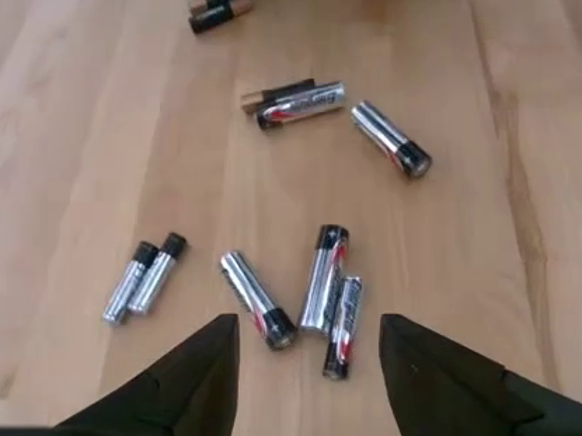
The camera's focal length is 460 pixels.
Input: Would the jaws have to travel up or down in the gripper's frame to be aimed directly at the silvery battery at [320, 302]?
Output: Down.
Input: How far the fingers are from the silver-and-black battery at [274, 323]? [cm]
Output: 8.3cm.
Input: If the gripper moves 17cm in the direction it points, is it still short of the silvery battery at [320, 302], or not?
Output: No.
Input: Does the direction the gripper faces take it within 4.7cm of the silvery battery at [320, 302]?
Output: Yes.
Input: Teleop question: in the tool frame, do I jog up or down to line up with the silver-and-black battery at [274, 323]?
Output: Down.
